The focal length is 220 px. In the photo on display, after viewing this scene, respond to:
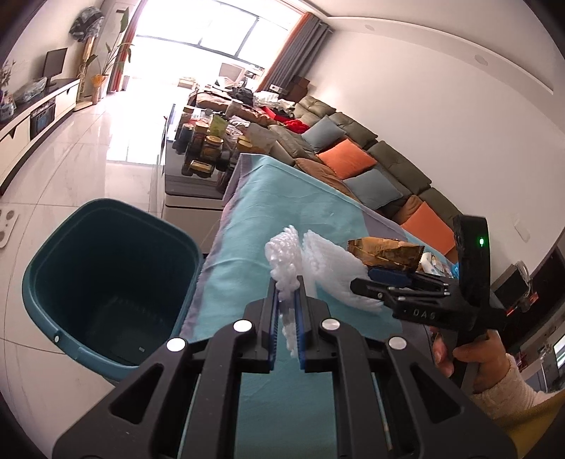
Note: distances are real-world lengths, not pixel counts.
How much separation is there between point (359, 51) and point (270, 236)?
3.386 m

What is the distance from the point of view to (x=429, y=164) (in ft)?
5.265

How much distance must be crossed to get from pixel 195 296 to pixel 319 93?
3.437m

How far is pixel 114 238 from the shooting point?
231mm

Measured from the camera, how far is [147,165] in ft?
4.434

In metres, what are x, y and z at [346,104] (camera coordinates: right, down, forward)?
(0.803, -1.599, 2.423)

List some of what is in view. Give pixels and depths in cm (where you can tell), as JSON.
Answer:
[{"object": "teal tablecloth", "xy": [283, 212], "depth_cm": 28.3}, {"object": "dark teal bin", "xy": [106, 282], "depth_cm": 24.6}, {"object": "white foam net", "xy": [311, 263]}, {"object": "gold foil wrapper", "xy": [385, 249]}]

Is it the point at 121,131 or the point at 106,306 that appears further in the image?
the point at 121,131

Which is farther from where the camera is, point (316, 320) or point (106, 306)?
point (106, 306)

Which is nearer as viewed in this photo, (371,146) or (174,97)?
(371,146)

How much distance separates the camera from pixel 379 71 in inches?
78.79

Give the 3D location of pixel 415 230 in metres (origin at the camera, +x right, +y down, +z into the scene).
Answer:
(0.918, 0.024, 1.337)

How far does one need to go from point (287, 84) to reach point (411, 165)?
2.509 meters

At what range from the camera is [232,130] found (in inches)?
40.03

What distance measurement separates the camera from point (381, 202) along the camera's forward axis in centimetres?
158.7

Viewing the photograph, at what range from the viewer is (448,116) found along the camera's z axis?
1.406 m

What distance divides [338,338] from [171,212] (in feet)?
2.529

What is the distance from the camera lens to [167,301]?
28.9 cm
